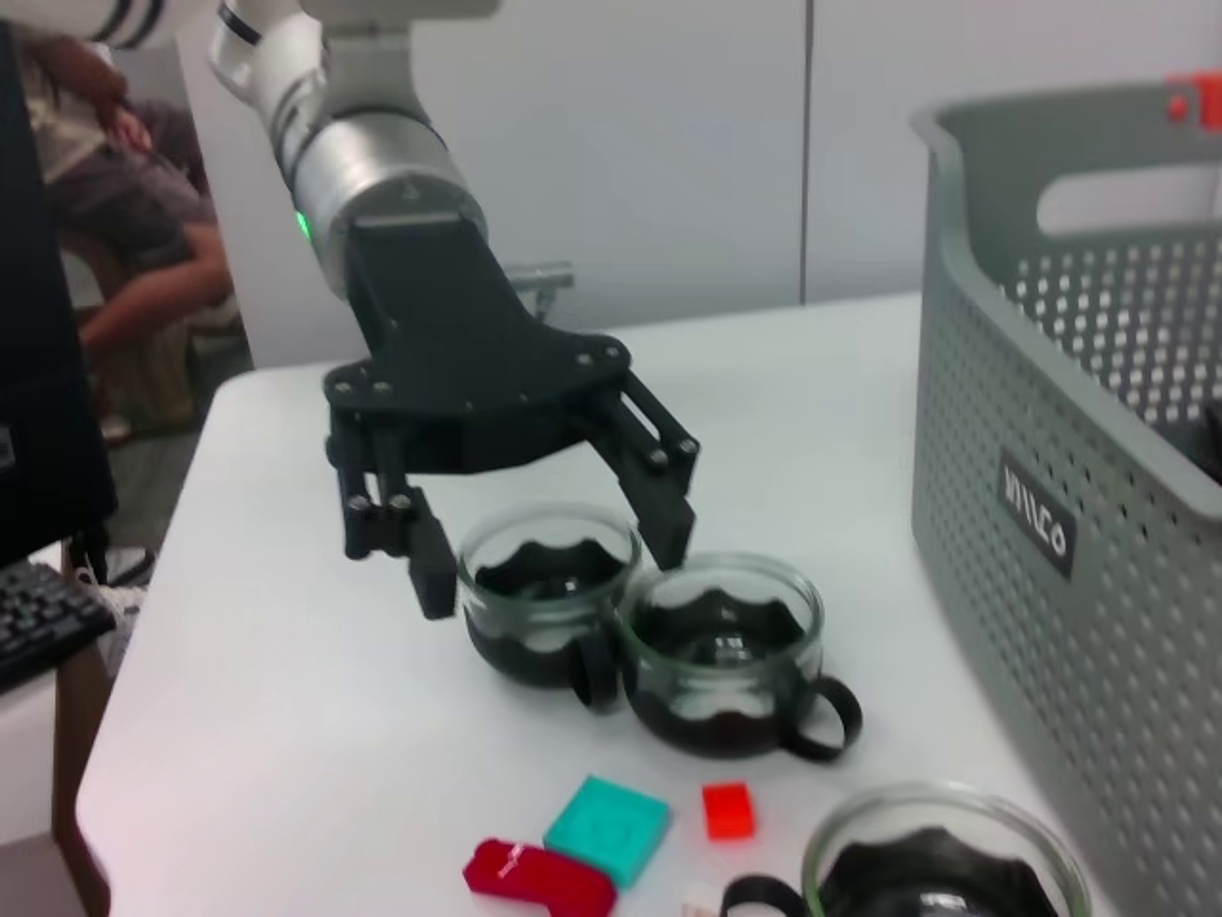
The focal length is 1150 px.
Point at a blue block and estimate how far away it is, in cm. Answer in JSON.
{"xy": [613, 826], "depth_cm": 38.3}
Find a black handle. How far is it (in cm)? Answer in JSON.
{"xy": [829, 688], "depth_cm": 39.5}
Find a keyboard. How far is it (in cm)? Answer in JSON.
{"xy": [52, 619], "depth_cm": 83.8}
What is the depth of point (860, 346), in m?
0.718
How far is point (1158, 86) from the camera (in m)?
0.481
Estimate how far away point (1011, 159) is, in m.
0.483
